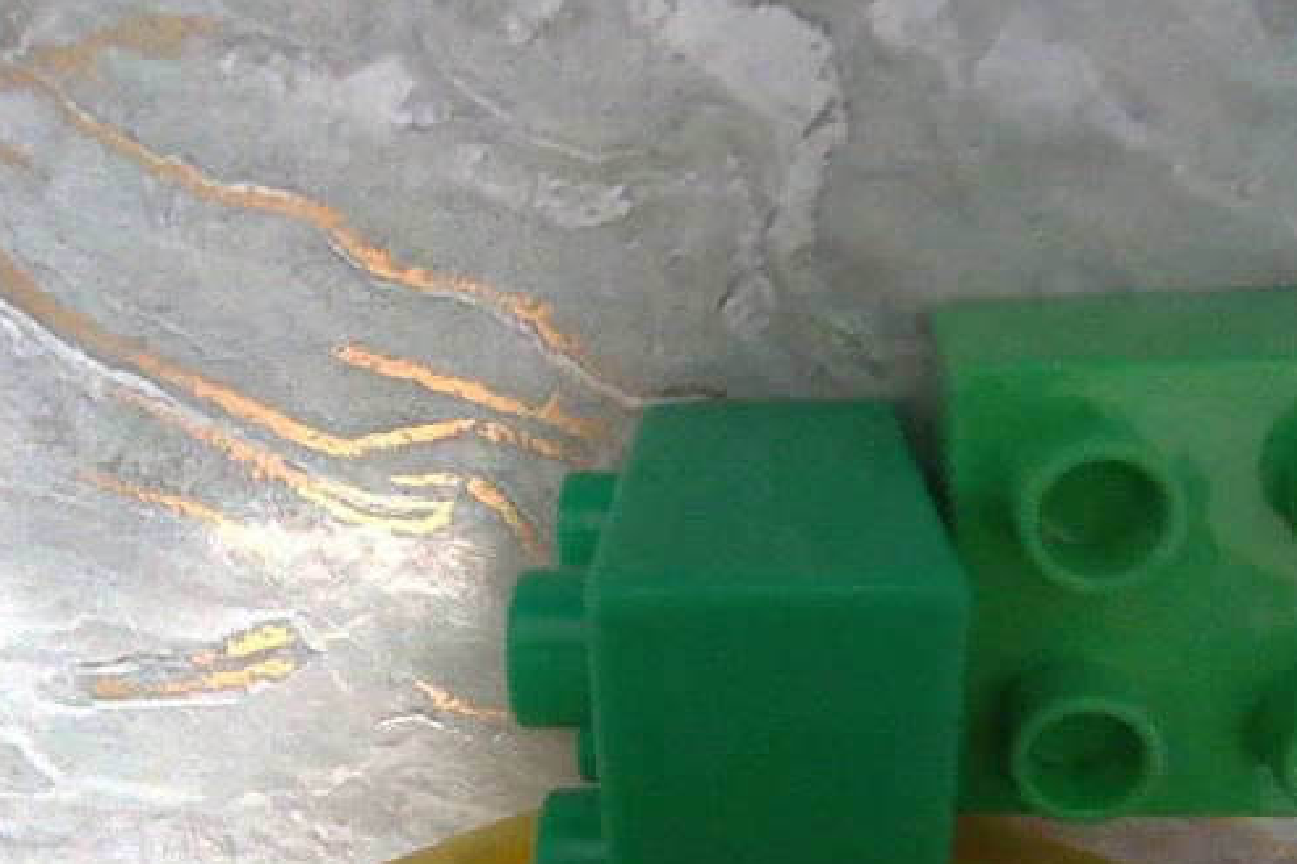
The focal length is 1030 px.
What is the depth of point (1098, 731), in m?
0.065
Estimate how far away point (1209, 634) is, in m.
0.064
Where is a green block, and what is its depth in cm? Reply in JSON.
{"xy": [1261, 523], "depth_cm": 6.1}
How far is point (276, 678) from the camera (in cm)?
9.5
